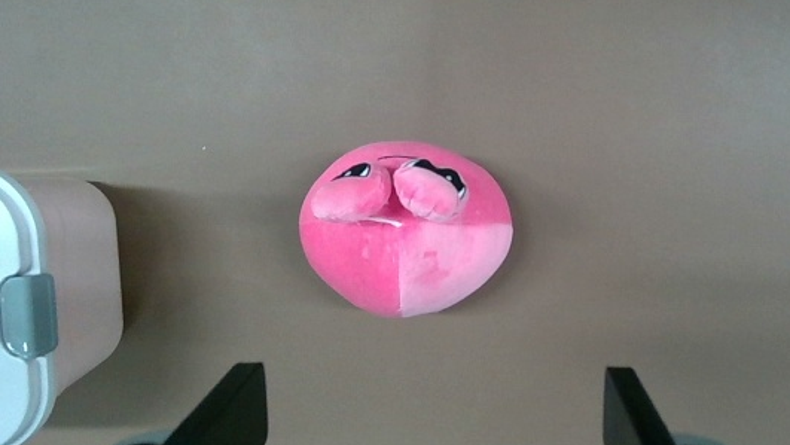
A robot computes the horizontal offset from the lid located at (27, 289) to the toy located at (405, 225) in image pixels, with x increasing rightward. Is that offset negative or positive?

positive

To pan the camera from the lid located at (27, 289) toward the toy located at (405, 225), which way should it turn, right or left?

right

